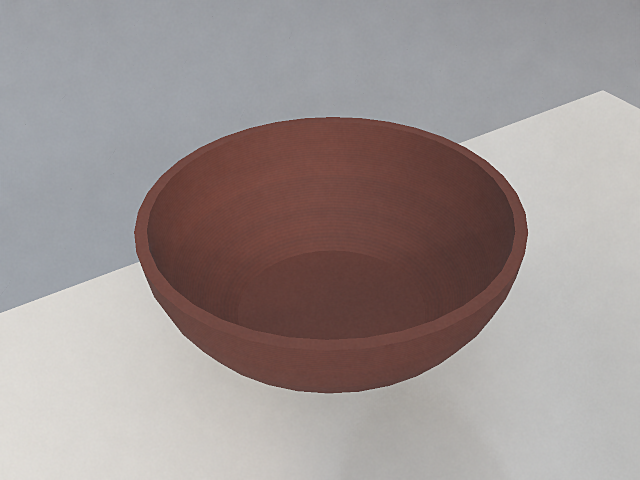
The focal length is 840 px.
Which one is deeper in the image, the bowl at (331, 250) or the point at (515, 197)?

In this photo, of the point at (515, 197) and the bowl at (331, 250), the more distant one is the bowl at (331, 250).

in the picture how much farther away the point at (264, 133) is than the point at (90, 395)
Round it.

Depth-wise, the point at (264, 133) exceeds the point at (90, 395) by 3cm.

Is the point at (453, 346) nearer than 10cm to the camera or not? True or false?

False

Estimate the camera's range to the point at (223, 166). Round it.

The estimated depth of the point at (223, 166) from the camera is 23cm.

farther from camera: the point at (309, 180) or the point at (611, 169)?

Of the pair the point at (309, 180) and the point at (611, 169), the one farther out is the point at (611, 169).

